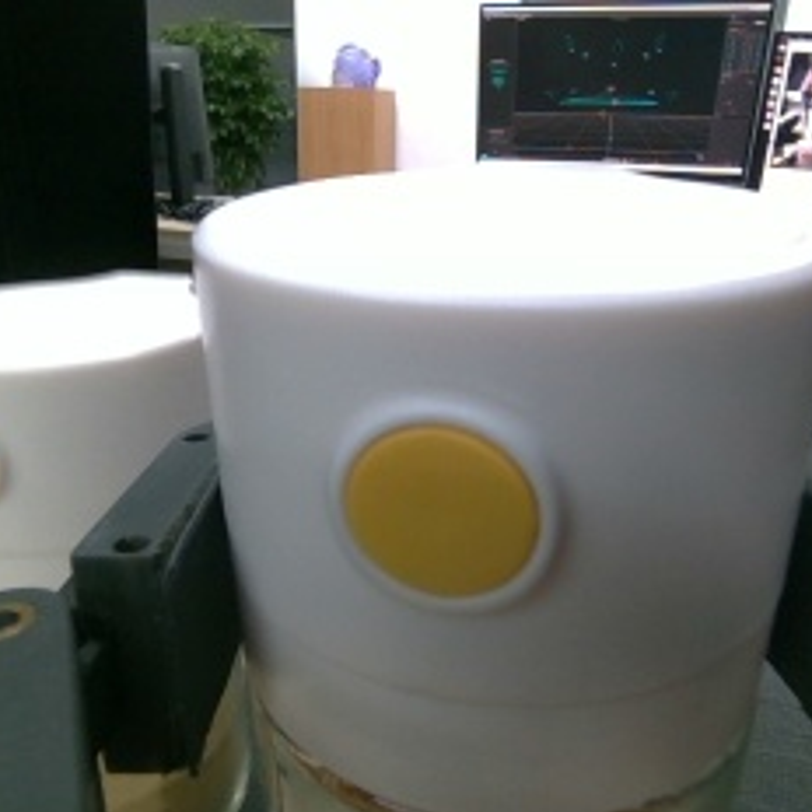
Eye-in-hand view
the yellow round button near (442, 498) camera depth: 5.7 cm
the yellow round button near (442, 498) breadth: 1.5 cm
